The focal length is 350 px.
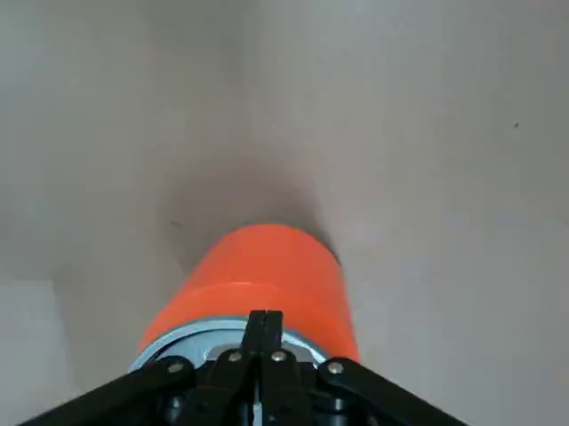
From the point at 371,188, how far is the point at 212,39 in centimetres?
23.2

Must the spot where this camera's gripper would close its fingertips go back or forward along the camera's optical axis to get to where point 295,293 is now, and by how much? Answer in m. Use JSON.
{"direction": "forward", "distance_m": 0.055}

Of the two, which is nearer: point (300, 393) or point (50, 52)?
point (300, 393)

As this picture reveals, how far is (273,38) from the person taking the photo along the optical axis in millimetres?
355

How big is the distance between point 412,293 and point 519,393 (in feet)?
0.661

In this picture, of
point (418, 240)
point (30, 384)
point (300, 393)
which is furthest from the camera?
point (30, 384)

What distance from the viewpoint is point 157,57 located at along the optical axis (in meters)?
0.364

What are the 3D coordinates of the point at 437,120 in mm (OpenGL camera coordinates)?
(164, 106, -370)

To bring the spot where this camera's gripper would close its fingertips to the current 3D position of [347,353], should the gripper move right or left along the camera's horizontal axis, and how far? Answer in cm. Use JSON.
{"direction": "right", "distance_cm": 4.1}

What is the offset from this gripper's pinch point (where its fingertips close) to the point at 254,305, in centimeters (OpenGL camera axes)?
(-0.8, 0.4, -2.7)

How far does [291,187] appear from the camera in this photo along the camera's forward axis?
39.3cm

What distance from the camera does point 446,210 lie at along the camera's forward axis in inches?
15.49

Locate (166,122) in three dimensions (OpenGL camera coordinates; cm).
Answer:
(-13.1, 10.6, -37.8)

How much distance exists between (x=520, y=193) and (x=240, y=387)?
408 millimetres

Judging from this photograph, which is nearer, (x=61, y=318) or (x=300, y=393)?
(x=300, y=393)

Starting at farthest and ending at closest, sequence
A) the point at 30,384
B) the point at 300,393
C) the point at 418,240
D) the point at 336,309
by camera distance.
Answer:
the point at 30,384 → the point at 418,240 → the point at 336,309 → the point at 300,393

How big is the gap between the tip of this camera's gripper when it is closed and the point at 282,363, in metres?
0.051

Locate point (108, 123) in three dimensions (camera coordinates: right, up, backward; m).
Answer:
(-0.199, 0.105, -0.383)

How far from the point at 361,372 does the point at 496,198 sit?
1.200 feet

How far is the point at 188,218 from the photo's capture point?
40.2 centimetres

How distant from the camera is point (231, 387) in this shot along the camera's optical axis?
0.093 metres

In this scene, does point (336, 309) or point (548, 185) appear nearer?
point (336, 309)

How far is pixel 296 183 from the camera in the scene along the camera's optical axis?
392mm

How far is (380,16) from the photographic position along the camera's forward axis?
348mm

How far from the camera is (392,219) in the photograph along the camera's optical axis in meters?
0.397

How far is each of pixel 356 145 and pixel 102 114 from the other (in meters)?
0.283

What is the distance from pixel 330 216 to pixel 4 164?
1.254 feet
